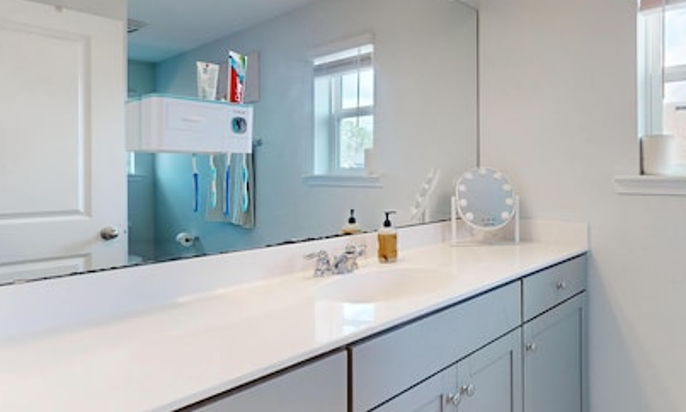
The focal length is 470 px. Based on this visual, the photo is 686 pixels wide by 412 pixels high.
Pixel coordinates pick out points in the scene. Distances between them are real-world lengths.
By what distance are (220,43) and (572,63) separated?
4.59 feet

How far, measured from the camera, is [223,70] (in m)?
1.32

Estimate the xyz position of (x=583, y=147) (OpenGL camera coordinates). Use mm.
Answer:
(986, 241, -1833)

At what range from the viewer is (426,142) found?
200cm

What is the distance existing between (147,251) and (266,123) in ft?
1.65

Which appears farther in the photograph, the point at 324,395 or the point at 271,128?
the point at 271,128

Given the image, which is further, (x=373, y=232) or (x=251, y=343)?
(x=373, y=232)

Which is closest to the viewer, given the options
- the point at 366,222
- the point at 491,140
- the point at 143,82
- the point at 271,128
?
the point at 143,82

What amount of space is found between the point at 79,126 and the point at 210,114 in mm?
321

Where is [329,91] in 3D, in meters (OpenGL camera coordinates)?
(-0.04, 0.41, -1.65)

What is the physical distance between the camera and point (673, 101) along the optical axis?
5.50 feet

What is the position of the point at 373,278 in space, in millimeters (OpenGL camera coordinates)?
(107, -233, -1560)

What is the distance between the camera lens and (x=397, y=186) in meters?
1.90

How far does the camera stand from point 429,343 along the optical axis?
3.80ft

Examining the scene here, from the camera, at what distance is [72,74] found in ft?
3.52

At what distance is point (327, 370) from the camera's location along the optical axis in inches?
36.7

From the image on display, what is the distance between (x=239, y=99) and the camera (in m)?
1.38

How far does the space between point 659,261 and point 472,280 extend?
0.86 meters

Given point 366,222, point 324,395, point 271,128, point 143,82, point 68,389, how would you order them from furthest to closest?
point 366,222, point 271,128, point 143,82, point 324,395, point 68,389

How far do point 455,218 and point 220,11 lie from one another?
4.21ft

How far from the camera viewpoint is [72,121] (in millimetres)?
1085

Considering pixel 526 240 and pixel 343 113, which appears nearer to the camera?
pixel 343 113

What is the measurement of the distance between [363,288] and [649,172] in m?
1.16
